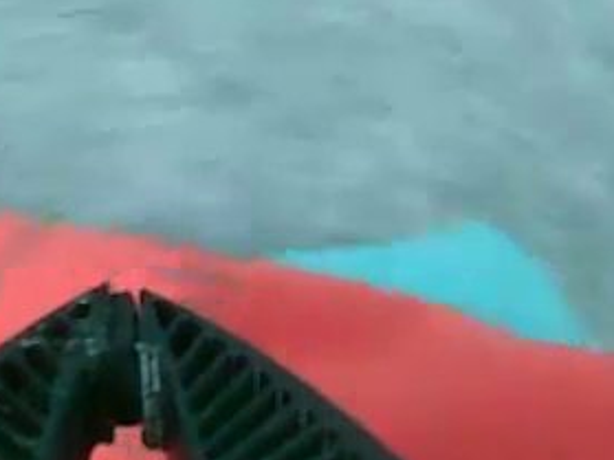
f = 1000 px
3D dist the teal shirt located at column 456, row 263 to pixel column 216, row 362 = 4.1 inches
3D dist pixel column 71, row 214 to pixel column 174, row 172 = 1.0 inches
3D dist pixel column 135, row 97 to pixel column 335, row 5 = 2.2 inches
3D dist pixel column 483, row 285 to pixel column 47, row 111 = 3.9 inches
